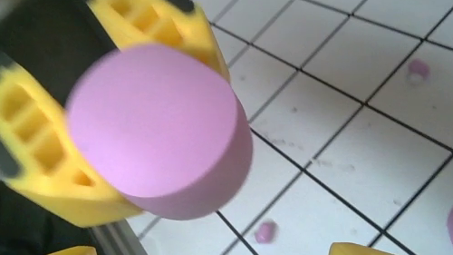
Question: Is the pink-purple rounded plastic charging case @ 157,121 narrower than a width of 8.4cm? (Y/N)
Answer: Y

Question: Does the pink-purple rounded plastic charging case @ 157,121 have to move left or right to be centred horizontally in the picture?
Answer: right

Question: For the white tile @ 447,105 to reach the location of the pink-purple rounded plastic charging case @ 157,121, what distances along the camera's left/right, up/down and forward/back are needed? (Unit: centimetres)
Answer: left: 25.2cm, down: 2.3cm, back: 25.9cm

